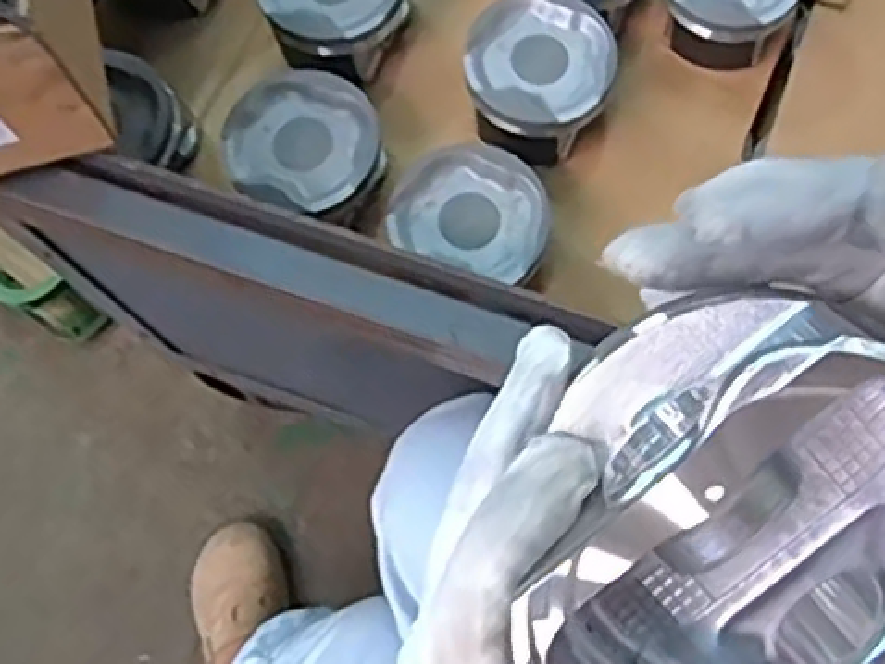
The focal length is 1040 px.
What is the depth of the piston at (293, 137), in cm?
62.6
